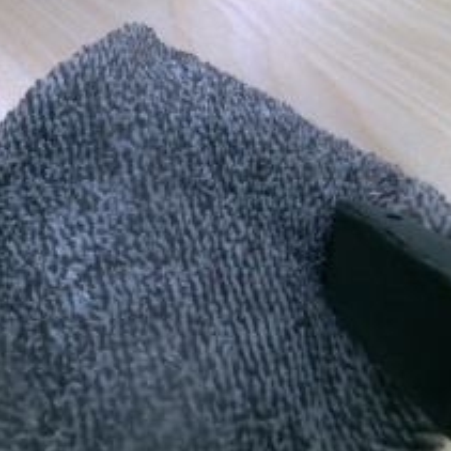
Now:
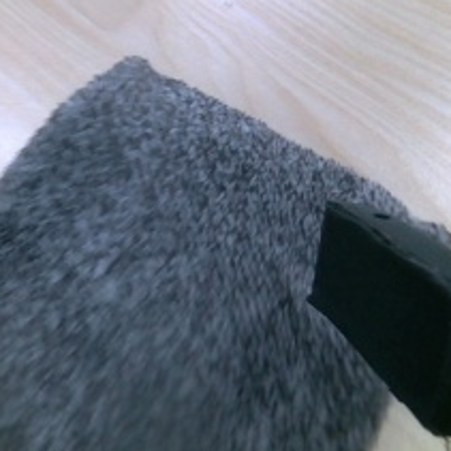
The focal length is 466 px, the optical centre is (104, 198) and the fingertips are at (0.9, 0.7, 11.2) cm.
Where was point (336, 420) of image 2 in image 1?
out of view
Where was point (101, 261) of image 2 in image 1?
[74, 266]
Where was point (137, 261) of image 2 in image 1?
[119, 267]
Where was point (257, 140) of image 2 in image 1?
[279, 127]
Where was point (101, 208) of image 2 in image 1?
[80, 206]
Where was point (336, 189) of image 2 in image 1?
[375, 191]
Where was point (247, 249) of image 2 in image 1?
[259, 261]
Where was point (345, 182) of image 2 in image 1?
[387, 183]
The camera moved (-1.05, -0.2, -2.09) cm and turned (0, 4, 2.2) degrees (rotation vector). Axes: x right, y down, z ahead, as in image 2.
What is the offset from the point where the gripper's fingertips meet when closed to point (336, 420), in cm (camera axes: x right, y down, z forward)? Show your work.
Match in image 1: out of view, so can't triangulate
Estimated depth ~ 9.9 cm
Right of the camera = (x - centre x) * depth / focal length = (336 - 104) * 9.9 / 466 = 4.9 cm
Down from the camera = (y - centre y) * depth / focal length = (420 - 198) * 9.9 / 466 = 4.7 cm
Offset = (right, down, depth) - fingertips = (4.9, 4.7, 9.9) - (0.9, 0.7, 11.2) = (4.0, 4.0, -1.3) cm
Between the fingers? no
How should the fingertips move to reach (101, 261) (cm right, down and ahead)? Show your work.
Match in image 1: (74, 266)
Lens distortion: small
Corrected for the turn = (74, 266) rotated by (0, -4, -2.2) degrees = (44, 268)
Parallax in x = 44 - 101 = -57 px
Pixels from centre = 44 - 104 = -60 px
Depth = (focal length * move right - pixels from centre * move ahead) / parallax = (466 * (-1.05) - (-60) * (-2.09)) / (-57) = (-489.3 - 125.4) / (-57) = -614.7 / (-57) = 10.8 cm
Right of the camera = (x - centre x) * depth / focal length = (101 - 104) * 10.8 / 466 = -0.1 cm
Down from the camera = (y - centre y) * depth / focal length = (261 - 198) * 10.8 / 466 = 1.5 cm
Offset = (right, down, depth) - fingertips = (-0.1, 1.5, 10.8) - (0.9, 0.7, 11.2) = (-1.0, 0.8, -0.4) cm
Between the fingers? yes
